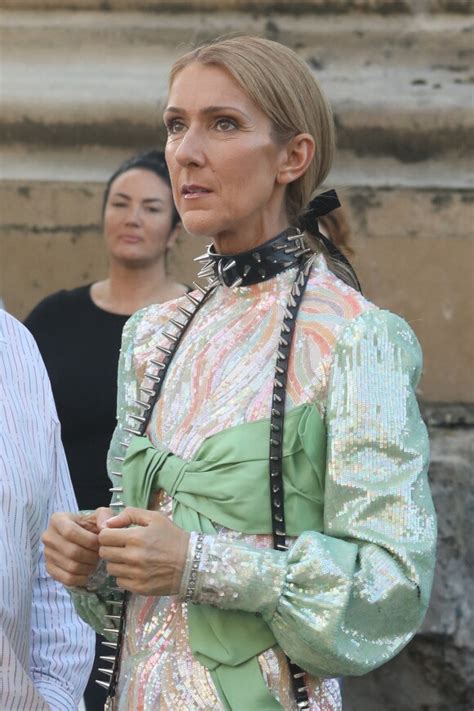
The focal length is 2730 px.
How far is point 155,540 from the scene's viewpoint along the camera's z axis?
153 inches

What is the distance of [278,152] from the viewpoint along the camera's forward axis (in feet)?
14.2

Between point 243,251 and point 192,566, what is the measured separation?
69 centimetres

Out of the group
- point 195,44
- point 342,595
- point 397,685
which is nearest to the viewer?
point 342,595

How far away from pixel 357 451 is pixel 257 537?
211 millimetres

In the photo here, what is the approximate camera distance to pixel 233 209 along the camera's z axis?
428 cm

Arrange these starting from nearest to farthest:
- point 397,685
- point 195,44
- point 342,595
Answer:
point 342,595 < point 195,44 < point 397,685

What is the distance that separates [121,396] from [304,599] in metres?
0.83

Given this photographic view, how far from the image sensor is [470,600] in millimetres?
7356

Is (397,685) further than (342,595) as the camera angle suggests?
Yes

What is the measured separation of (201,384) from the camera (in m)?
4.29

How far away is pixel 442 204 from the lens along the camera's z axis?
324 inches

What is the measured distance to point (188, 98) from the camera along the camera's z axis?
14.1 ft

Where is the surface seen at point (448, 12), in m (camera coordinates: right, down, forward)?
(0.65, -1.06, 8.43)

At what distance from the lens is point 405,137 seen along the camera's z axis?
332 inches

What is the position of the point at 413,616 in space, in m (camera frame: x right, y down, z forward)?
(0.25, 0.38, 3.94)

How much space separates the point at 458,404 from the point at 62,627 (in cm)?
348

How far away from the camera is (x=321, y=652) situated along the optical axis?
3852mm

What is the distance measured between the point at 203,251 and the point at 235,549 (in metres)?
4.59

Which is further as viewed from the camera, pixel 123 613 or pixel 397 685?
pixel 397 685

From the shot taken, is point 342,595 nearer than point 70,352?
Yes

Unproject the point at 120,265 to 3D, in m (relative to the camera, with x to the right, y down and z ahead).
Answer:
(-0.34, -0.26, 7.90)

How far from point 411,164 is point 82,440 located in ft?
5.48
